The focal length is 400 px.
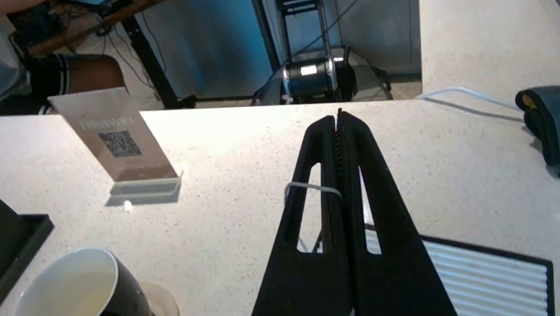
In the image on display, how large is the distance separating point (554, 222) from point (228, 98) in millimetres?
1807

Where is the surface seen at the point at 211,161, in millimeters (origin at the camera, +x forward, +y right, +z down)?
(565, -95, 5)

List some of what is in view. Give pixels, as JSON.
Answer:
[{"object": "thin pale string", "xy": [313, 187]}]

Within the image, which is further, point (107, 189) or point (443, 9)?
point (443, 9)

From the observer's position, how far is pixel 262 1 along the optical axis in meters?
1.652

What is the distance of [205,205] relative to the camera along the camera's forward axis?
51.1cm

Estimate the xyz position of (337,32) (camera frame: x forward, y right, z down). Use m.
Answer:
(1.602, 0.239, -0.517)

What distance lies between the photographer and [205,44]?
71.98 inches

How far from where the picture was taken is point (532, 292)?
197 millimetres

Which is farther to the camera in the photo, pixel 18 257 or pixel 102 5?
pixel 102 5

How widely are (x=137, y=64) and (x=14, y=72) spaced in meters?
0.482

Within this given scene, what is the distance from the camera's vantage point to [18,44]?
1.224m

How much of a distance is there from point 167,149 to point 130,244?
0.534ft

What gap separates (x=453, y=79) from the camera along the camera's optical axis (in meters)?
0.558

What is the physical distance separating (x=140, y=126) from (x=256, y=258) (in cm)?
20.8

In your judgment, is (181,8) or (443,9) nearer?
(443,9)

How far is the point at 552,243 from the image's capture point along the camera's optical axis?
14.17 inches

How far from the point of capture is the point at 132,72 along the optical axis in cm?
164.8
